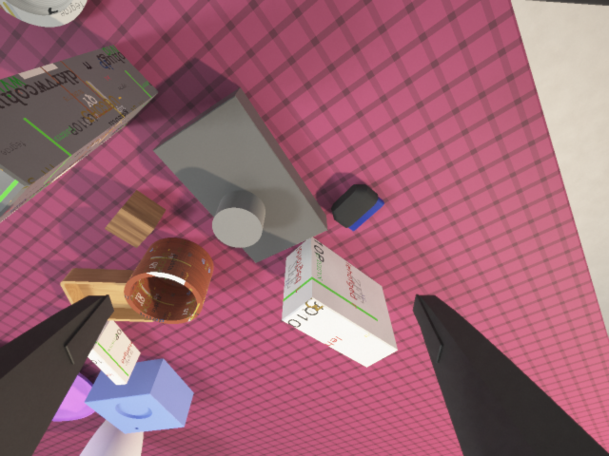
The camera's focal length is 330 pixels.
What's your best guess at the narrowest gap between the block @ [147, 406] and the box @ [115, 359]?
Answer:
1.6 cm
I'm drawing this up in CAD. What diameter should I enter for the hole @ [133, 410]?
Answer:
3.7 cm
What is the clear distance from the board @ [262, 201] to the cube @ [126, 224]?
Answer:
3.7 cm
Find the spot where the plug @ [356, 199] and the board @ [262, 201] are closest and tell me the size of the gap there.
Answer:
0.5 cm
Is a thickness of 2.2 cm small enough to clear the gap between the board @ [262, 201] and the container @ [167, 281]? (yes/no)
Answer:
yes
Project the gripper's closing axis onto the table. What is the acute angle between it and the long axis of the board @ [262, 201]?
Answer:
59°
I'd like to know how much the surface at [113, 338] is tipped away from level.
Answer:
90°
